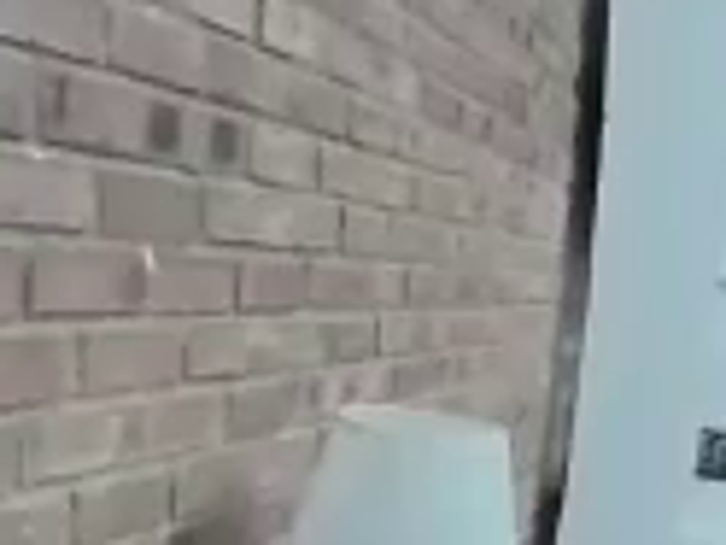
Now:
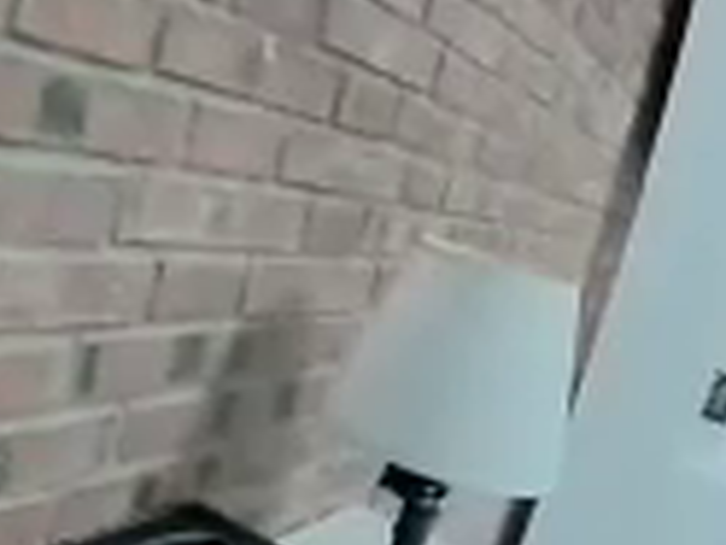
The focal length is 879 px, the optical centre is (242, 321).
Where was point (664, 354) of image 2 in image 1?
[643, 428]
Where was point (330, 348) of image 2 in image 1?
[280, 523]
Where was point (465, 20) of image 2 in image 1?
[361, 171]
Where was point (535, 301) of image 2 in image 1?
[462, 459]
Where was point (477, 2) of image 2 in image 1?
[370, 150]
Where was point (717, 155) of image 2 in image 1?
[656, 226]
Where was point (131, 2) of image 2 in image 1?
out of view
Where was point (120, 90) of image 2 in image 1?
out of view
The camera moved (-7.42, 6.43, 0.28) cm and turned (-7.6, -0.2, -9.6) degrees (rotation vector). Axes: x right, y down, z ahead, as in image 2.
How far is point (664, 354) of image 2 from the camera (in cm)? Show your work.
In image 1: (643, 428)
Lens distortion: too large to triangulate
Estimated depth ≈ 166.3 cm
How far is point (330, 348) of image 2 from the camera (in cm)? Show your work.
In image 1: (280, 523)
Lens distortion: small
Corrected for the turn = (280, 523) rotated by (7.6, 0.2, 9.6) degrees = (258, 407)
Disparity in x = 258 - 330 = -72 px
Pixels from centre = 258 - 242 = 16 px
Depth = (focal length * move right - pixels from centre * move ahead) / disparity = (879 * (-7.42) - 16 * 0.28) / (-72) = (-6522.18 - 4.48) / (-72) = -6526.66 / (-72) = 90.6 cm
